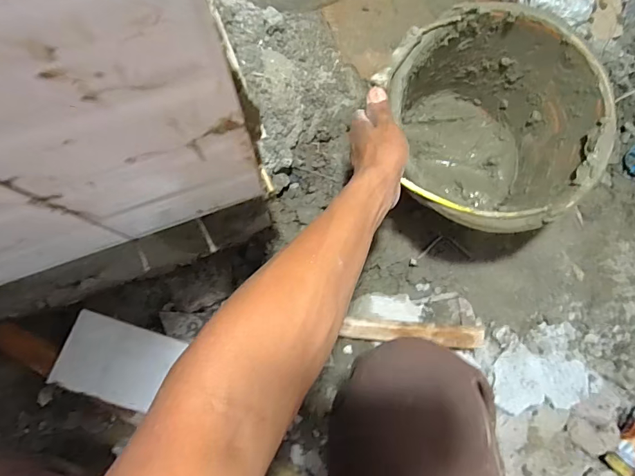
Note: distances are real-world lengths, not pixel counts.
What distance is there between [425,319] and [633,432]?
1.278 feet

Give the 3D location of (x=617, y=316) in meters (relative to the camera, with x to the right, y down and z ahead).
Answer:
(0.514, 0.133, 0.671)

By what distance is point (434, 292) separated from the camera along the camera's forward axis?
66.4 cm

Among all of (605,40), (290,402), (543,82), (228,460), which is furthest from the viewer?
(605,40)

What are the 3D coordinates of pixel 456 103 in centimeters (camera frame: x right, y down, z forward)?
(23.0, -22.1, 65.3)

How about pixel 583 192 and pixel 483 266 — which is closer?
pixel 583 192

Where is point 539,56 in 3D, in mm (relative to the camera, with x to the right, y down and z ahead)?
(301, -245, 528)

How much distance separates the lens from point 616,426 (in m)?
0.65

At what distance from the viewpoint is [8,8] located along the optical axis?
0.12 m

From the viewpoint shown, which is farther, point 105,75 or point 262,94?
point 262,94

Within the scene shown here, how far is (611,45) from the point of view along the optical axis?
708 millimetres

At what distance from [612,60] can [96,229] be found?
85.6cm

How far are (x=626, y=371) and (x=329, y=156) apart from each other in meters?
0.62

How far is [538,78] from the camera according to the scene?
0.55m

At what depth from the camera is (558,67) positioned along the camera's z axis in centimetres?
52.0

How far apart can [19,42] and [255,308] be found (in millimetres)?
178

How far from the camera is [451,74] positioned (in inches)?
23.51

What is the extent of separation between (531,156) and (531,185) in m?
0.07

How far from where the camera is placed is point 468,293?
0.66 metres

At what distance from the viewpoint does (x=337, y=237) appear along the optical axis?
0.33m

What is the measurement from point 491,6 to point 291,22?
308mm

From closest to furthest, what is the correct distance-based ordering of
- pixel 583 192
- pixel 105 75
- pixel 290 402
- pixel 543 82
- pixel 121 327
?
pixel 105 75 < pixel 290 402 < pixel 583 192 < pixel 543 82 < pixel 121 327

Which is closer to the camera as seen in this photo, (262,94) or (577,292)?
(262,94)
